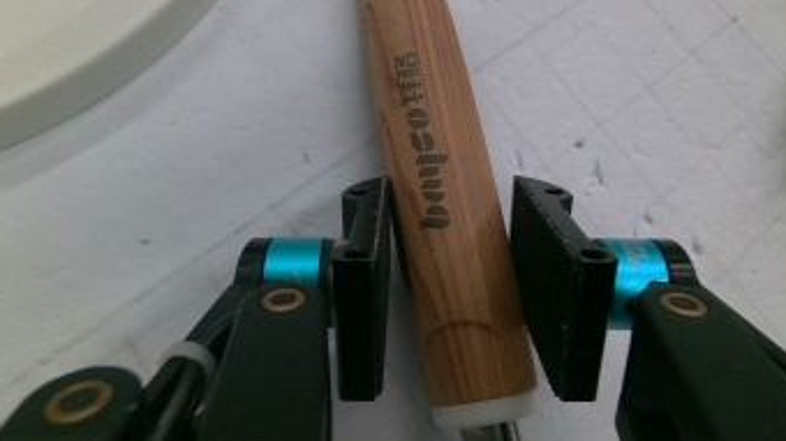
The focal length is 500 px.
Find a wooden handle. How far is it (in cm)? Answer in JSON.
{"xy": [479, 368], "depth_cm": 8.2}
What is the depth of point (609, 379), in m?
0.103
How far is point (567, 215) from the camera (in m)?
0.082
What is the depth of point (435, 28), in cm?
10.6
